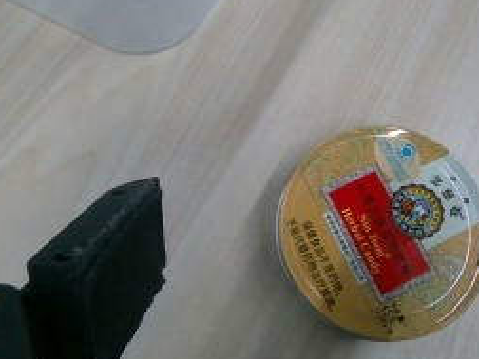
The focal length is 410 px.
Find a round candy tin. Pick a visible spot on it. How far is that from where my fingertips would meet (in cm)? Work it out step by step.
Where the fingertips would meet: pixel (322, 202), depth: about 11.4 cm
Round candy tin: pixel (381, 206), depth: about 13.7 cm
Forward = object depth - fingertip depth = 13.7 - 11.4 = 2.3 cm
Right of the fingertips: about 2.1 cm
Down from the fingertips: about 0.3 cm
Straight-line distance = sqrt(forward^2 + right^2 + down^2) = sqrt(2.3^2 + 2.1^2 + 0.3^2) = 3.1 cm
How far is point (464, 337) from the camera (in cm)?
14.9
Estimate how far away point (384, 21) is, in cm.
18.6
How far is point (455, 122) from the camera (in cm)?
17.3
